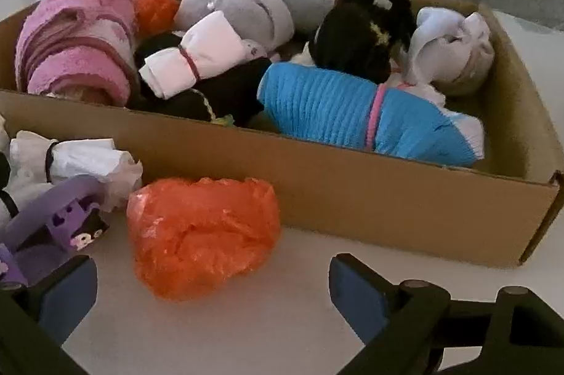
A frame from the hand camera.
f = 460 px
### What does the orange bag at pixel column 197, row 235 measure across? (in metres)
0.050 metres

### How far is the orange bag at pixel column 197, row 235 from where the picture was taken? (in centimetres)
14.3 centimetres

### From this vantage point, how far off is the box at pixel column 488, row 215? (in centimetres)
14.5 centimetres

